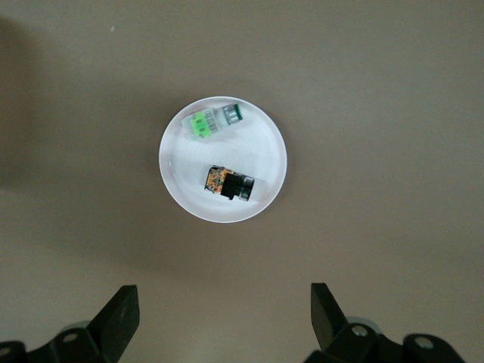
distance from camera to the small white plate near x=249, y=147:
42.4 centimeters
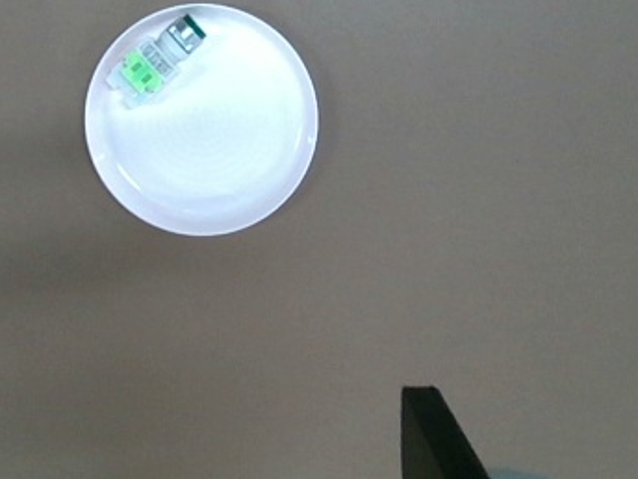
distance from camera to the small white plate near x=203, y=160:
58.7 centimeters
